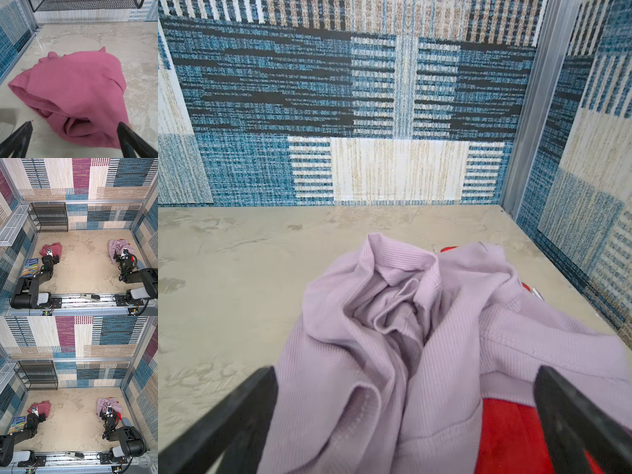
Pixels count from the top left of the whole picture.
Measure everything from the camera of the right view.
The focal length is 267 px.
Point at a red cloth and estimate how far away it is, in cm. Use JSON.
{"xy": [508, 435], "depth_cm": 13.9}
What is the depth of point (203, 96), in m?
0.405
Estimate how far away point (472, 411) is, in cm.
12.5
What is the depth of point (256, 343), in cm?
24.7
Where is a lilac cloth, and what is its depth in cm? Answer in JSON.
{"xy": [399, 328], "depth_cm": 15.6}
